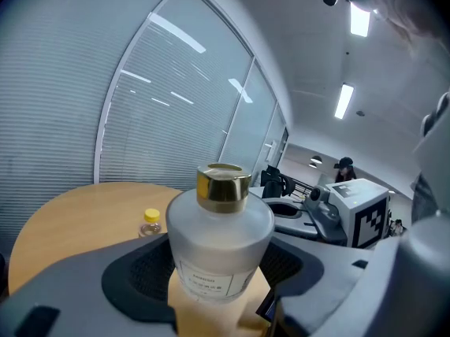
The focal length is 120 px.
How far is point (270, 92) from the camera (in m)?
1.64
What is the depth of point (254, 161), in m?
2.06
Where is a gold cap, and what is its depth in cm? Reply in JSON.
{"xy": [221, 184], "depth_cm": 4.8}
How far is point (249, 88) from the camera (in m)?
1.23
